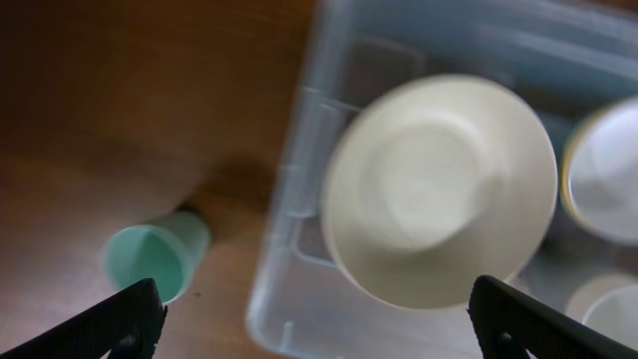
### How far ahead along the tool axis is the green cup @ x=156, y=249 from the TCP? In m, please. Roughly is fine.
0.18

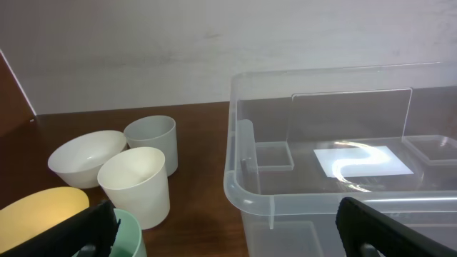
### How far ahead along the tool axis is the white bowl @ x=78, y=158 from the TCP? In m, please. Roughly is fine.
0.27

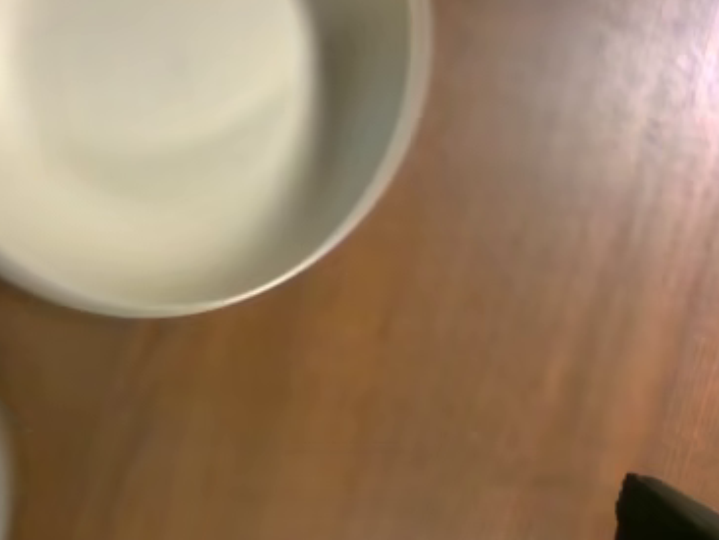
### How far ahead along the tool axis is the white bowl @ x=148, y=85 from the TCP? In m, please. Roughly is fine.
0.22

